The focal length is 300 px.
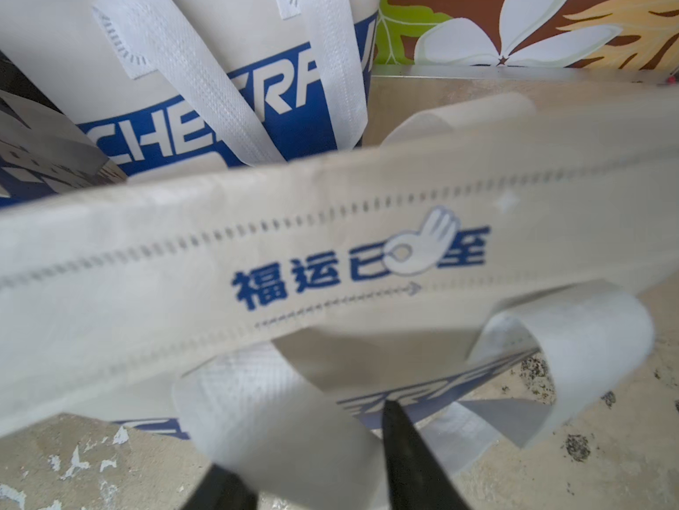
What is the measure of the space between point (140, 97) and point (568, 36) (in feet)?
1.554

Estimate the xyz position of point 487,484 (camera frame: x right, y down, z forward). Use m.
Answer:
(0.120, 0.175, 0.253)

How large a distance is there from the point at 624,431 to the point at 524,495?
99mm

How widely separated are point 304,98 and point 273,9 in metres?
0.046

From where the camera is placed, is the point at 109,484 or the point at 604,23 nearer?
the point at 109,484

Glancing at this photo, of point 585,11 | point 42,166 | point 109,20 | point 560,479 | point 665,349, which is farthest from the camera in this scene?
point 585,11

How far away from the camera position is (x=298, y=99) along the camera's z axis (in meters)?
0.187

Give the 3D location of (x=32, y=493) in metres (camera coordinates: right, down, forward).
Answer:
(-0.280, 0.203, 0.255)

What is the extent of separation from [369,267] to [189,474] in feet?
0.982

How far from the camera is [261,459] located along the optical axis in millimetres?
67

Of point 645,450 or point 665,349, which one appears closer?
point 645,450

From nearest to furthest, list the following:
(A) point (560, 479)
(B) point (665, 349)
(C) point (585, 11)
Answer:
(A) point (560, 479)
(B) point (665, 349)
(C) point (585, 11)

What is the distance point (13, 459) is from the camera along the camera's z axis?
263 millimetres

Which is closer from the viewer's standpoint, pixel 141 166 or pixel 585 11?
pixel 141 166

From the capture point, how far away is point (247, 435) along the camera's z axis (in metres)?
0.065

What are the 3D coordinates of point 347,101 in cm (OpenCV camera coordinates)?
(0.4, -9.1, 18.9)

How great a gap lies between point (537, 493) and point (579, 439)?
0.056m

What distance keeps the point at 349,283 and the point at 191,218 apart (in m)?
0.033

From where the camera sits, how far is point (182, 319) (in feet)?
0.184

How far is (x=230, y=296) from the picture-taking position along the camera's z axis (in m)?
0.058

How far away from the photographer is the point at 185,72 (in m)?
0.141

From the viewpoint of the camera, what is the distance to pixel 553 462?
257mm

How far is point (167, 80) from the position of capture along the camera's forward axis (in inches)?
5.95
